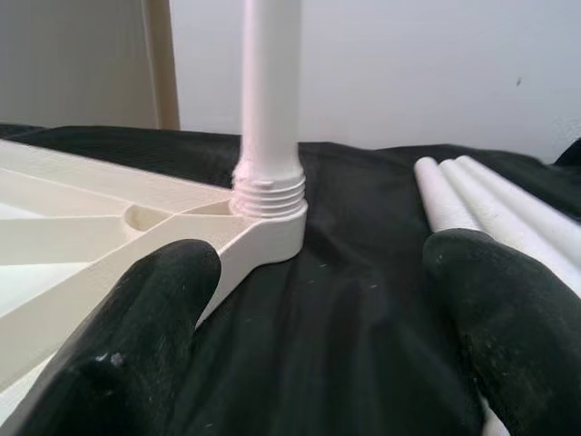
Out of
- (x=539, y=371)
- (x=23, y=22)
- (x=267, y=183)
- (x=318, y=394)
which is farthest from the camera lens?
(x=23, y=22)

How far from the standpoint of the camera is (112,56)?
2.775 ft

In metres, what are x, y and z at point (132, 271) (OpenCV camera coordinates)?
(-0.032, 0.013, 0.076)

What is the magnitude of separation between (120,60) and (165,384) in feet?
3.073

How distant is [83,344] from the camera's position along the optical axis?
0.189 ft

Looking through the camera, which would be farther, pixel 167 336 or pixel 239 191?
pixel 239 191

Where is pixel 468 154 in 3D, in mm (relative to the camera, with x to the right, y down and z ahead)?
(257, -78, 529)

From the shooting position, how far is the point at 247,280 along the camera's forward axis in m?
0.231

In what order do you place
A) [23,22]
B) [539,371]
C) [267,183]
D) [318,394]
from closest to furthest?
[539,371], [318,394], [267,183], [23,22]

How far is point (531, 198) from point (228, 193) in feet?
0.798

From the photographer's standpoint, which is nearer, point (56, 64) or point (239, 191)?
point (239, 191)

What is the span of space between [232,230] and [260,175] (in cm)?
3.9

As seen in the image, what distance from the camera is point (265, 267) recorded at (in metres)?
0.245

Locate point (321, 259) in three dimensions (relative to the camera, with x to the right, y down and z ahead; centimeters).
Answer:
(2.2, 3.4, 25.4)

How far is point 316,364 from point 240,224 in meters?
0.105

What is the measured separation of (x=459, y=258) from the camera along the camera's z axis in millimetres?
85

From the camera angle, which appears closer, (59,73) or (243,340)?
(243,340)

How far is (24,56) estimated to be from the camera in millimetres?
845

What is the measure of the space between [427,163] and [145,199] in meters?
0.311

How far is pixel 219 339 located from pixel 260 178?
0.101 m

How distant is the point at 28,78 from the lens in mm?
857

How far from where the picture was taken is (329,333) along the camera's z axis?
0.182 metres

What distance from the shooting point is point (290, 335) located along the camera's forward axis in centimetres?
18.2
